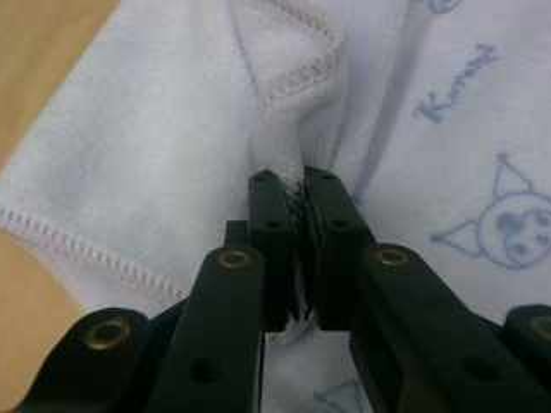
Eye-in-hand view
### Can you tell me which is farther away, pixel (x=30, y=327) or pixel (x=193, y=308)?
pixel (x=30, y=327)

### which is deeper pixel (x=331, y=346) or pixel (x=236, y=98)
pixel (x=236, y=98)

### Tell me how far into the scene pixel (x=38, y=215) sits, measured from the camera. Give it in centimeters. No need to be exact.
11 cm

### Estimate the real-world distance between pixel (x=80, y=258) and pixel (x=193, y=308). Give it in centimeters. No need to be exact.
7 cm

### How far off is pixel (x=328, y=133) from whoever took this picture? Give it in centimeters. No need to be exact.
11 cm

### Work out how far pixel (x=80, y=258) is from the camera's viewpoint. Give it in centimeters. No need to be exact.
11 cm

